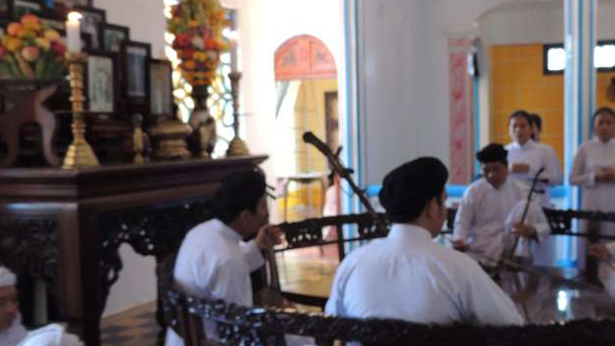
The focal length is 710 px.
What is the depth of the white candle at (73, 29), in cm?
403.5
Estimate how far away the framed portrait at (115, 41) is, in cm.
676.6
